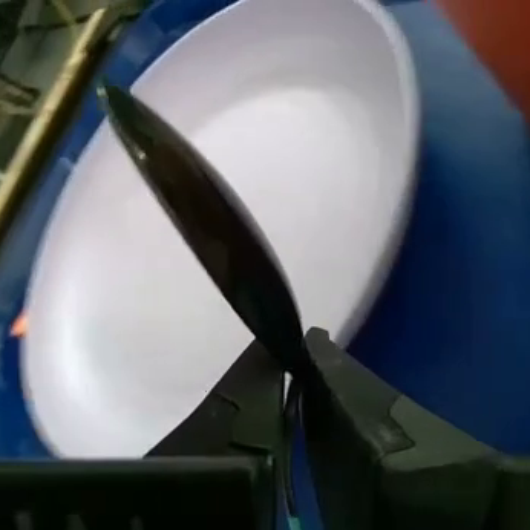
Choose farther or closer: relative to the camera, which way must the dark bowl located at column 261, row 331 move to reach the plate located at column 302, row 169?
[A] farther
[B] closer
A

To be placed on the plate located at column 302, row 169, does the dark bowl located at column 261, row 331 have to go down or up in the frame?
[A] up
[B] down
A

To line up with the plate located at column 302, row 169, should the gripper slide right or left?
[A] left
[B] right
B

